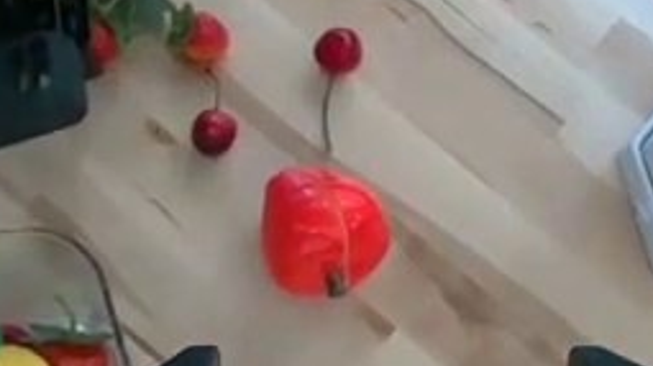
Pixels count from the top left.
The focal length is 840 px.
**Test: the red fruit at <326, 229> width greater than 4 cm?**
Yes.

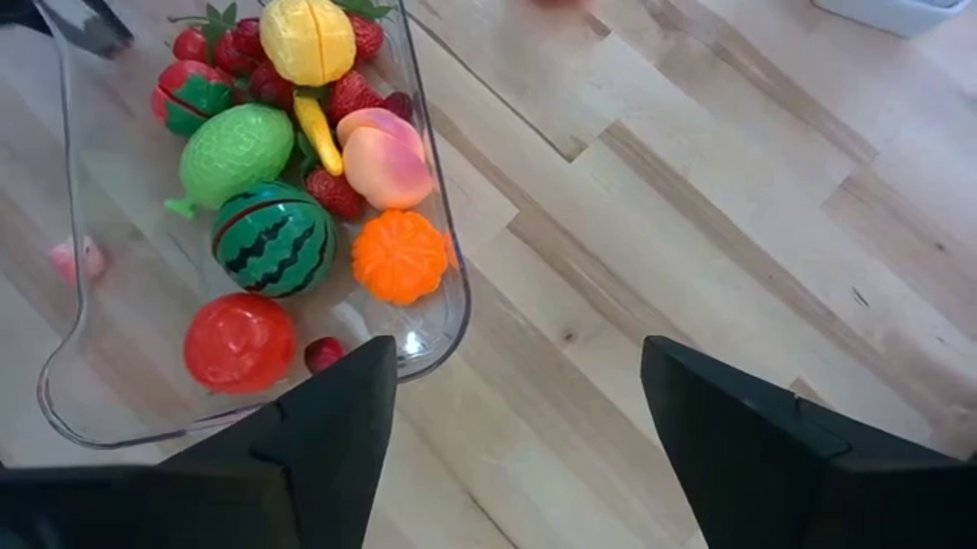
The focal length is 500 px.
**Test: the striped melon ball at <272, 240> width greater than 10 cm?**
No.

